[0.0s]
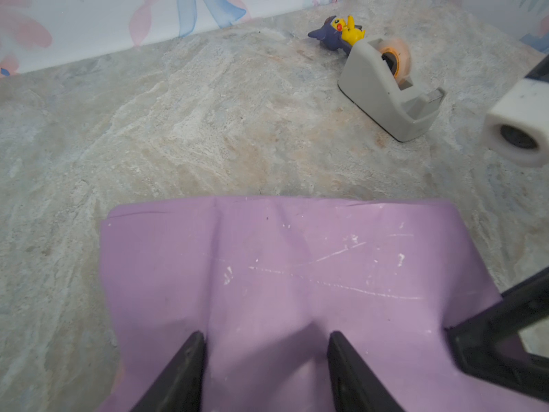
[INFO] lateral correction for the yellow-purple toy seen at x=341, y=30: right
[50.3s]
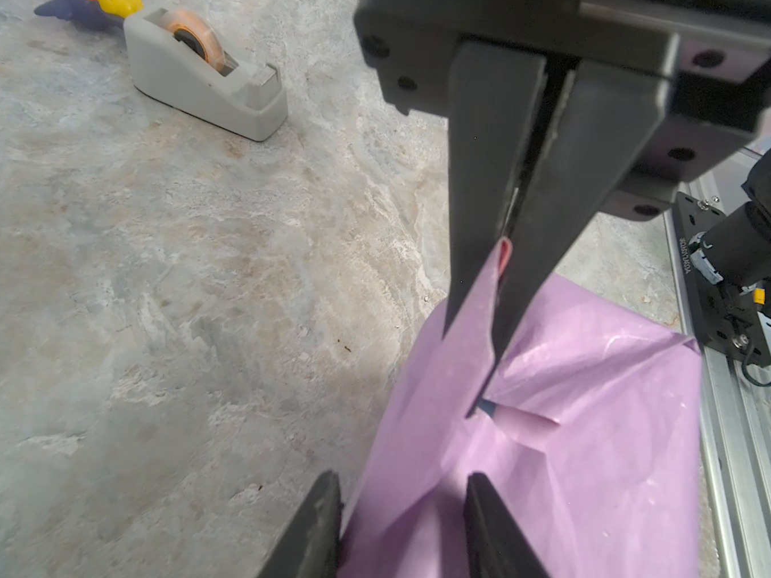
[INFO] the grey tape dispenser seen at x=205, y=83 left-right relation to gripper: left
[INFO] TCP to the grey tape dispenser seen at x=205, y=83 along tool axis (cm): 27
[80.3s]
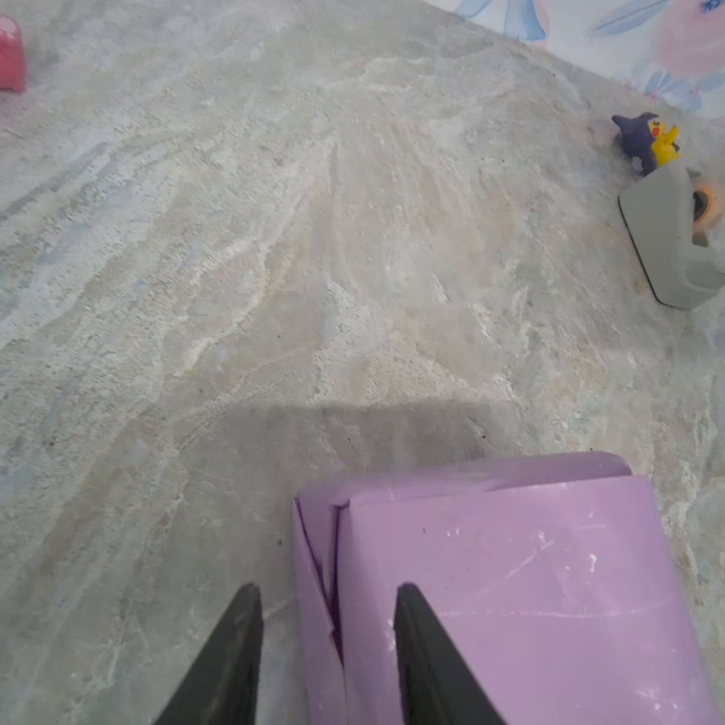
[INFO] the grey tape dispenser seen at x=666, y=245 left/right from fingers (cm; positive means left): -30
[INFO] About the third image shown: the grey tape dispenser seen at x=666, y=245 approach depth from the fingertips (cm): 31
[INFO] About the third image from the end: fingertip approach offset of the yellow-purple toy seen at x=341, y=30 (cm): 33
